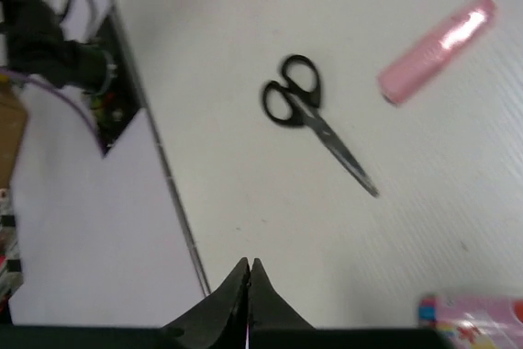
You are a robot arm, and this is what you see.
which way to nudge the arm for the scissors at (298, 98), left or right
Right, no doubt.
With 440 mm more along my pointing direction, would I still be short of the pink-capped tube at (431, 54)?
no
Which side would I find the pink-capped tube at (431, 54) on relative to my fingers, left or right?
Right for the pink-capped tube at (431, 54).
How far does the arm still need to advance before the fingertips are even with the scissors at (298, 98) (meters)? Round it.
0.22 m forward.
